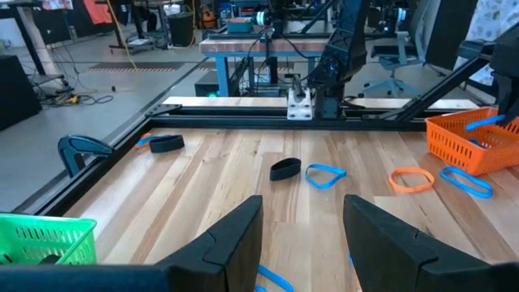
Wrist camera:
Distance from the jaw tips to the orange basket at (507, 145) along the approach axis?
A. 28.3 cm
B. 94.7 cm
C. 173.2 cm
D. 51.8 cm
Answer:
A
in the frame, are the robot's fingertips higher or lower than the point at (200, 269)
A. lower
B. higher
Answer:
B
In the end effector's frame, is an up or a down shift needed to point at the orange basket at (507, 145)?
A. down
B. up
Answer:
A
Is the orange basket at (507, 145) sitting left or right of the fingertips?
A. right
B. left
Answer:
A
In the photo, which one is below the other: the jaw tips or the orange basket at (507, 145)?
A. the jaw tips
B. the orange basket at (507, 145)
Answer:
A
